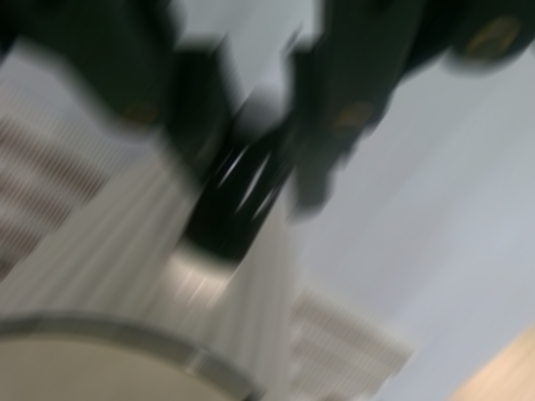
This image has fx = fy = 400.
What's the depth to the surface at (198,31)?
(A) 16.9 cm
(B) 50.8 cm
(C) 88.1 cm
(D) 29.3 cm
(A)
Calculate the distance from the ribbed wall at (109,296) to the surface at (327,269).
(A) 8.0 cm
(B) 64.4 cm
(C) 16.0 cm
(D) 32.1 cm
(C)
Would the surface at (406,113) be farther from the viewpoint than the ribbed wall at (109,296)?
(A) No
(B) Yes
(B)
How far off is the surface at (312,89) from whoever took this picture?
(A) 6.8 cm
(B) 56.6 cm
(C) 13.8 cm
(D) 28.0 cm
(A)
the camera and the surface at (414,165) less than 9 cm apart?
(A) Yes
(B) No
(B)
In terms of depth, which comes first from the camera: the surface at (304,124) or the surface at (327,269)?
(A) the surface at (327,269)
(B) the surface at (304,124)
(B)
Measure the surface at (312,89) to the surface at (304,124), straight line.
0.7 cm
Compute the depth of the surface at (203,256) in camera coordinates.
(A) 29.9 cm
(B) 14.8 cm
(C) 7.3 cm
(C)
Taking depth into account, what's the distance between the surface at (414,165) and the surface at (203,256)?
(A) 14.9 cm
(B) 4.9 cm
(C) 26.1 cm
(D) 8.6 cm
(A)
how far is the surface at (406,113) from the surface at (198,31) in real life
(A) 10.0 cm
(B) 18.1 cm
(A)
